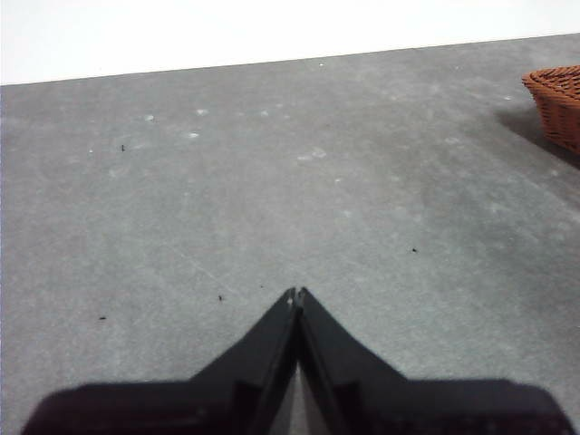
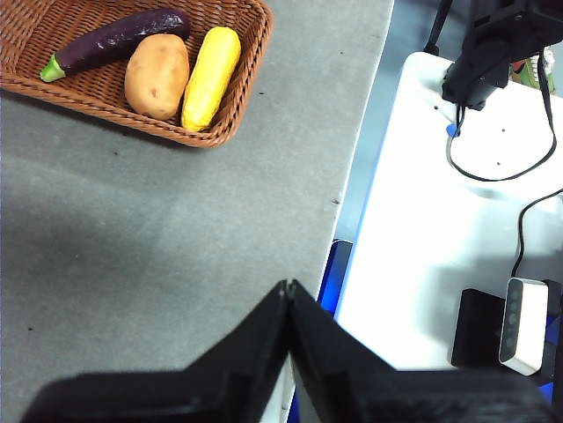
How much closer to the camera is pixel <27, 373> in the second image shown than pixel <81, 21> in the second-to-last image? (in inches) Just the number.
9.6
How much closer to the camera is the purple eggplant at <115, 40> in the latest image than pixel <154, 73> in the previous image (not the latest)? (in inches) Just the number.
9.2
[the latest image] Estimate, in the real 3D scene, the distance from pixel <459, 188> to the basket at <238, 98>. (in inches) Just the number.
12.0
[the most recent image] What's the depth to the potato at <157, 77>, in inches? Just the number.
15.9
